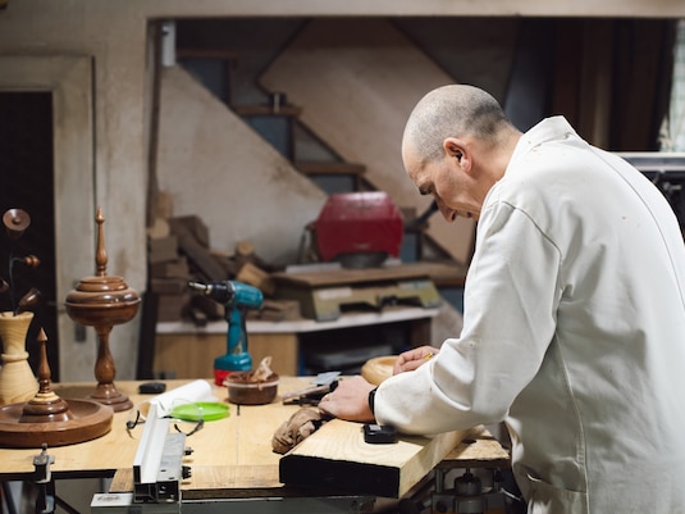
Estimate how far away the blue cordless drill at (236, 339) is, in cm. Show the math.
Opposite edges: (192, 281), (221, 385)
Physical size: about 35.7 cm
Apparent size = sqrt((221 - 192)^2 + (385 - 281)^2) = 108 px
Focal length: about 990 px
Depth = focal length * physical size / apparent size = 990 * 35.7 / 108 = 327.2 cm
